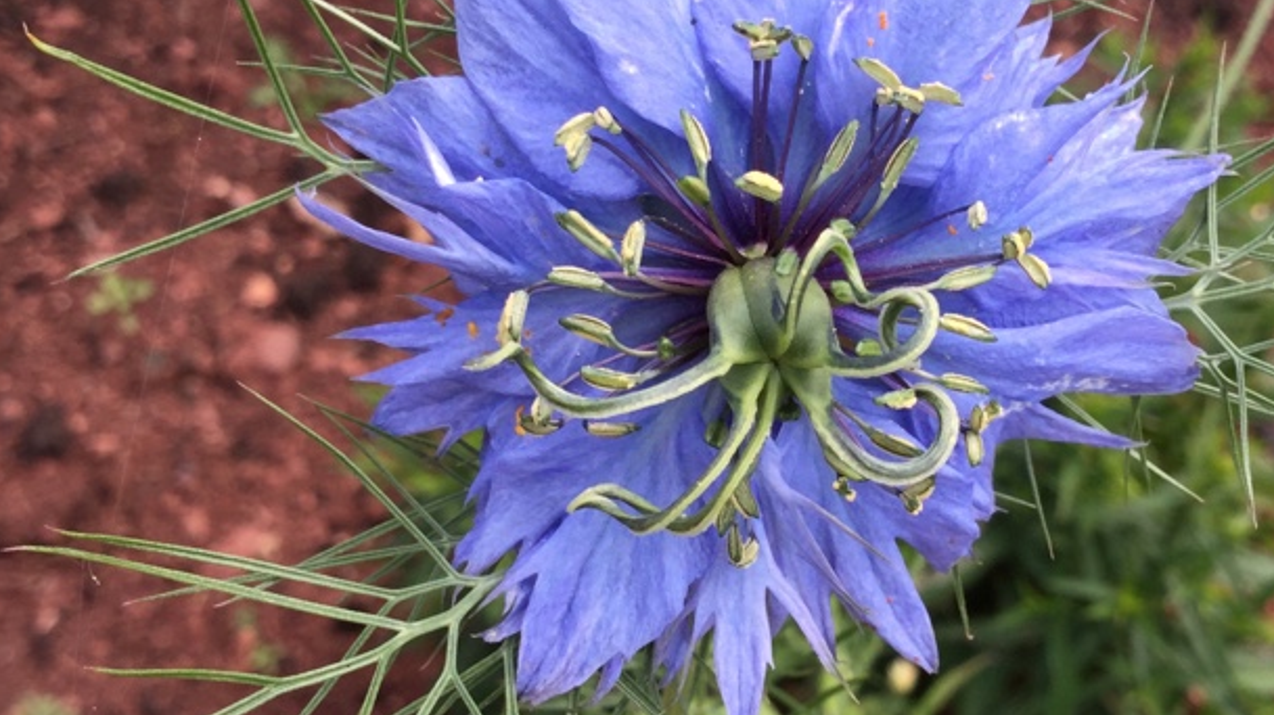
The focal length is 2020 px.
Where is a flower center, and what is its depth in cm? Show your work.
Pixel: (766, 306)
Edges: (519, 414), (1026, 231)
Span in pixels = sqrt((1026 - 519)^2 + (414 - 231)^2) = 539 px
Actual span ≈ 2.7 cm
Depth = focal length * actual span / span in pixels = 2020 * 2.7 / 539 = 10.1 cm
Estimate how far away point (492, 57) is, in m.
0.098
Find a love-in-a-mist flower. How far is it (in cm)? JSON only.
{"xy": [754, 249], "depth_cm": 10.4}
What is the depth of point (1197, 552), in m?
0.193
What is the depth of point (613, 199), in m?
0.102
